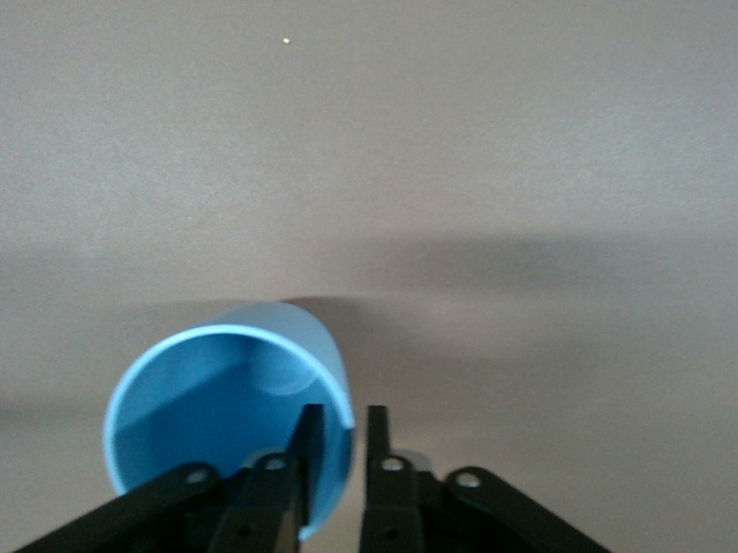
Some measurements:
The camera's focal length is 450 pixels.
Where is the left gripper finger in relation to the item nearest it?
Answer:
The left finger is in front of the cup's opening, overlapping its right side in the view.
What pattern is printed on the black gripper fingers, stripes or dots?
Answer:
Neither, as the black gripper fingers are plain, with only some metal screws showing.
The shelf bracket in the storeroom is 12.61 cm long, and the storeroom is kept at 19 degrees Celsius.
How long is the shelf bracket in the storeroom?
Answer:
The shelf bracket is 12.61 cm long.
Estimate the camera's range to the spot at x=291, y=332. Report lengths in inches. Use a full sentence.
Answer:
The spot at x=291, y=332 lies at roughly 6.4 inches from the camera.
Find the distance between the spot at x=69, y=362 and the camera. Report lengths in inches. Use a full sentence.
Answer:
From the lens, the spot at x=69, y=362 is about 9.3 inches away.
please estimate depth for the cup seen at x=196, y=403
Report lengths in inches. Use a full sentence.
Answer:
Seen from the camera, the cup seen at x=196, y=403 lies at a depth of 7.5 inches.
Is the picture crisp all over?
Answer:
No, the picture looks somewhat soft and grainy rather than crisp.
